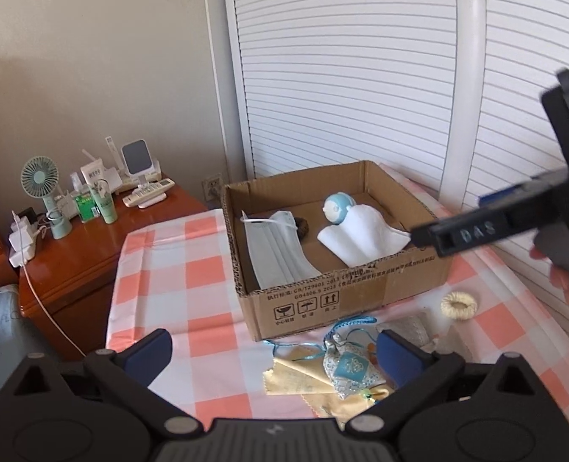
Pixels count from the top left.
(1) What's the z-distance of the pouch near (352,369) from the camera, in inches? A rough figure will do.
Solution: Roughly 11 inches from the viewpoint.
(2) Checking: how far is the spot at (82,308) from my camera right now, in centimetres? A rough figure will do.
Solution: It's about 56 centimetres away.
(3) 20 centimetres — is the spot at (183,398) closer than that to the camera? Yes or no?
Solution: no
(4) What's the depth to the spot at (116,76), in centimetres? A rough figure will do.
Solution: It's 76 centimetres away.
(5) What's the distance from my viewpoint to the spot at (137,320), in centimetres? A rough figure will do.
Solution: Roughly 36 centimetres.
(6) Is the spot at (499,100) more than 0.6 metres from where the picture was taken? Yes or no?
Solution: no
